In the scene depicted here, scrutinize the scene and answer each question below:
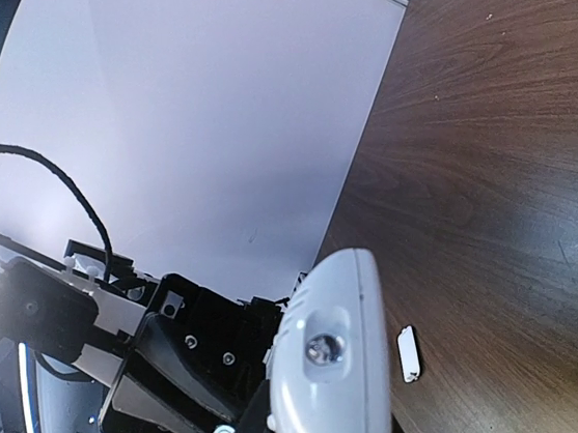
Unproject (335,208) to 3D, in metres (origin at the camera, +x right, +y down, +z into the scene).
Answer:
(0.099, -0.017, 0.745)

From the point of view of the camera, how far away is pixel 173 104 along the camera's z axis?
28.36 inches

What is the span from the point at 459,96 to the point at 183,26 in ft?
1.986

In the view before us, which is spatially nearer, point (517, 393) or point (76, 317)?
point (76, 317)

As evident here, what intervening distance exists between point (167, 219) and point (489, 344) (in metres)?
0.704

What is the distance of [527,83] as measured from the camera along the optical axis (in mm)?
270

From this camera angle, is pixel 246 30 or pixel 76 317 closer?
pixel 76 317

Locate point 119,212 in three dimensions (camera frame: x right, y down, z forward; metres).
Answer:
(-0.398, -0.007, 0.765)

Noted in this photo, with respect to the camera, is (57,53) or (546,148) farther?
(57,53)

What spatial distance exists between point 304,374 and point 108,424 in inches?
5.89

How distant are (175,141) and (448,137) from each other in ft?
1.863

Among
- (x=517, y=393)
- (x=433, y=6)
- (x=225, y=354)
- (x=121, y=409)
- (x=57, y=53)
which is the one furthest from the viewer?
(x=57, y=53)

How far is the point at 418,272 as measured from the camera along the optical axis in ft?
1.243

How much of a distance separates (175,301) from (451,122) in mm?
376

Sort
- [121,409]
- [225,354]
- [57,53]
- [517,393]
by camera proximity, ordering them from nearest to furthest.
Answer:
[121,409]
[225,354]
[517,393]
[57,53]

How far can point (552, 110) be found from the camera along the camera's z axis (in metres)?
0.233

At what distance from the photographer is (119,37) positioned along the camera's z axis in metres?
0.668

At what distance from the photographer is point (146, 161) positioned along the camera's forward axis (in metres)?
0.742

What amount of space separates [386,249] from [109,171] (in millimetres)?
628

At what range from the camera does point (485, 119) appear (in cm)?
32.8

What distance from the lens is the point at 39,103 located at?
2.217ft

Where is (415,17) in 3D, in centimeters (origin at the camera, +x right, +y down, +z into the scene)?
(25.3, -40.7, 60.4)

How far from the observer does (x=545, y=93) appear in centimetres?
24.4
